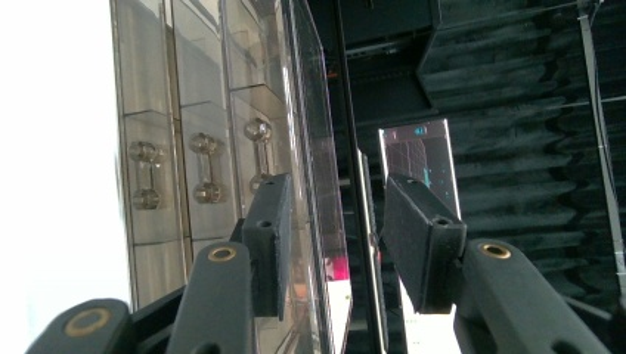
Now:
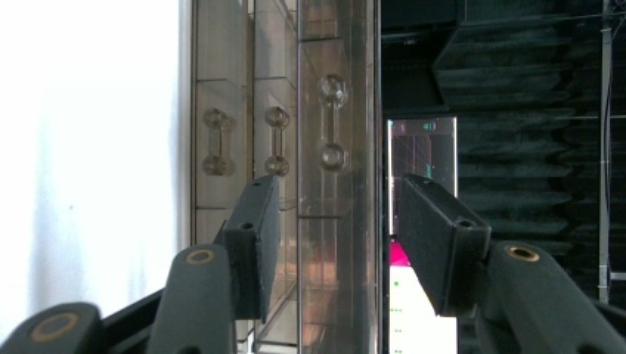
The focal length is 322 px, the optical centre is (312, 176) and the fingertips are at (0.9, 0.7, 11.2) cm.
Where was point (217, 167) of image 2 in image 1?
[148, 200]
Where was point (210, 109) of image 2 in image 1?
[135, 143]
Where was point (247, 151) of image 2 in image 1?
[179, 181]
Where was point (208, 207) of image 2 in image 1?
[145, 243]
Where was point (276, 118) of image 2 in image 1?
[201, 144]
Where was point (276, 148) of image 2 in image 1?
[203, 174]
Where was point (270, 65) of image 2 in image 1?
[195, 90]
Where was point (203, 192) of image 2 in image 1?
[136, 228]
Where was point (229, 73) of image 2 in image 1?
[155, 103]
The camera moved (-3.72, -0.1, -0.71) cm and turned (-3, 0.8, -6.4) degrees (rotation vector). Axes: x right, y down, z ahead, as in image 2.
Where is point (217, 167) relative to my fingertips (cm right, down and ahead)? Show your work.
Match in image 1: (148, 200)
Lens distortion: small
Without the rotation = (148, 200) rotated by (3, -0.8, 6.4) degrees = (142, 164)
Disparity in x = 142 - 217 = -75 px
Pixels from centre = 142 - 312 = -170 px
Depth = (focal length × move right - pixels from centre × move ahead) / disparity = (322 × (-3.72) - (-170) × (-0.71)) / (-75) = (-1197.84 - 120.7) / (-75) = -1318.54 / (-75) = 17.6 cm
Right of the camera = (x - centre x) × depth / focal length = (217 - 312) × 17.6 / 322 = -5.2 cm
Down from the camera = (y - centre y) × depth / focal length = (167 - 176) × 17.6 / 322 = -0.5 cm
From the fingertips = (right, down, depth) - fingertips = (-5.2, -0.5, 17.6) - (0.9, 0.7, 11.2) = (-6.1, -1.2, 6.4) cm
Between the fingers? no
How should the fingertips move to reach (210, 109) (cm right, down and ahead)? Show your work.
Match in image 1: (135, 143)
Lens distortion: small
Without the rotation = (135, 143) rotated by (3, -0.8, 6.4) degrees = (133, 105)
Disparity in x = 133 - 210 = -77 px
Pixels from centre = 133 - 312 = -179 px
Depth = (focal length × move right - pixels from centre × move ahead) / disparity = (322 × (-3.72) - (-179) × (-0.71)) / (-77) = (-1197.84 - 127.09) / (-77) = -1324.93 / (-77) = 17.2 cm
Right of the camera = (x - centre x) × depth / focal length = (210 - 312) × 17.2 / 322 = -5.4 cm
Down from the camera = (y - centre y) × depth / focal length = (109 - 176) × 17.2 / 322 = -3.6 cm
From the fingertips = (right, down, depth) - fingertips = (-5.4, -3.6, 17.2) - (0.9, 0.7, 11.2) = (-6.3, -4.3, 6.0) cm
Between the fingers? no
